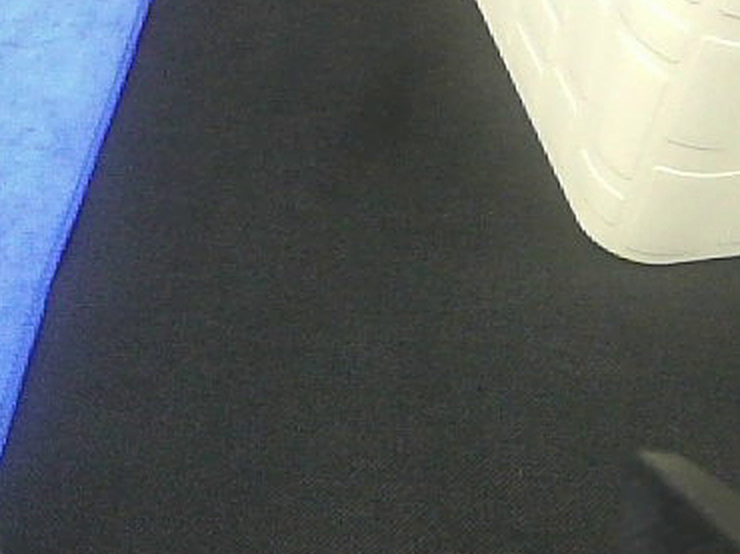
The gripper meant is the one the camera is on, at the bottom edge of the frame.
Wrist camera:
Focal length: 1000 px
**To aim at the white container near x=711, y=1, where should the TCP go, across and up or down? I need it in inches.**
Right 5.3 inches and up 1.6 inches

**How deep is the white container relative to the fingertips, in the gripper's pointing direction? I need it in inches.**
Around 8.9 inches

